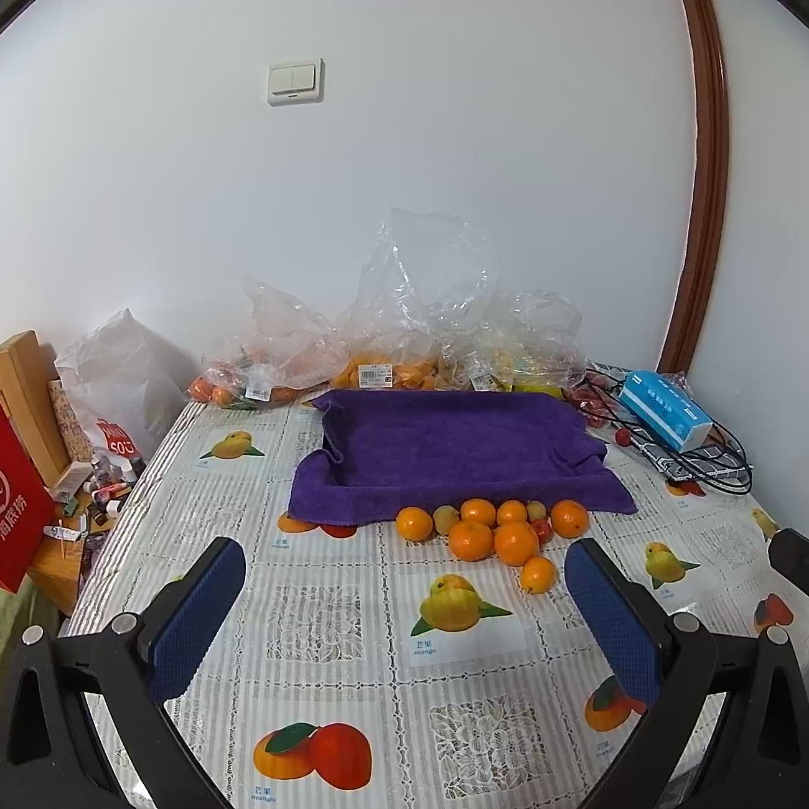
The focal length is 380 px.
(1) For a narrow frame that holds only half the photo, right or left, which half should go in so the blue tissue pack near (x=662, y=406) is included?
Solution: right
(2) If the camera may only move in a straight line, which of the large orange near (x=468, y=540) or the blue tissue pack is the longer trip to bump?
Solution: the blue tissue pack
(3) With pixel columns counted from the left edge, is the centre column minus the blue tissue pack's column negative or positive?
Solution: negative
(4) Suppose a sound pulse were emitted from the camera. Which would it hit later, the large orange near (x=468, y=540) or the blue tissue pack?
Solution: the blue tissue pack
(5) With the large orange near (x=468, y=540) in the right hand and the blue tissue pack in the left, each pinched across its width, which hand has the smaller gap between its fingers, right arm or left arm?
Solution: right arm
(6) If the blue tissue pack and the large orange near (x=468, y=540) were each laid flat in a case, which would need the longer case, the blue tissue pack or the large orange near (x=468, y=540)?
Solution: the blue tissue pack
